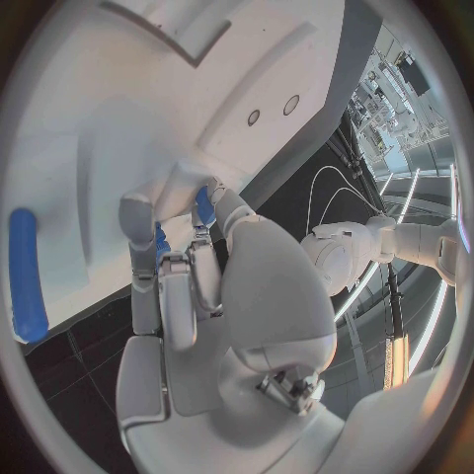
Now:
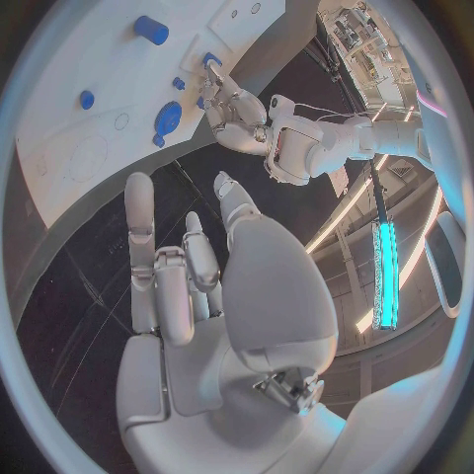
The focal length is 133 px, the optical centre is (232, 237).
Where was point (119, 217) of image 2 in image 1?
hidden
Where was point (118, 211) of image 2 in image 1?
hidden
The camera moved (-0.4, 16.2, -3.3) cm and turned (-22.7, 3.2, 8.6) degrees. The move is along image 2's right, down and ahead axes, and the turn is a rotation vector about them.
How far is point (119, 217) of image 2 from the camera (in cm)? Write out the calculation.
Match in image 1: hidden, so can't triangulate
Estimated depth ≈ 58.1 cm
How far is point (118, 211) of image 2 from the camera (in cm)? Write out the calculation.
Match in image 1: hidden, so can't triangulate
Estimated depth ≈ 57.8 cm
